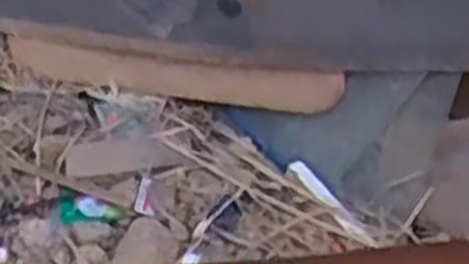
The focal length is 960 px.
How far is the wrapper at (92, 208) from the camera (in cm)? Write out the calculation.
Endpoints: (57, 210), (125, 211)
True size ≈ 7.3 cm
Size in pixels = sqrt((125 - 57)^2 + (211 - 210)^2) = 68 px
Distance from the camera = focal length * true size / size in pixels = 960 * 7.3 / 68 = 103.1 cm
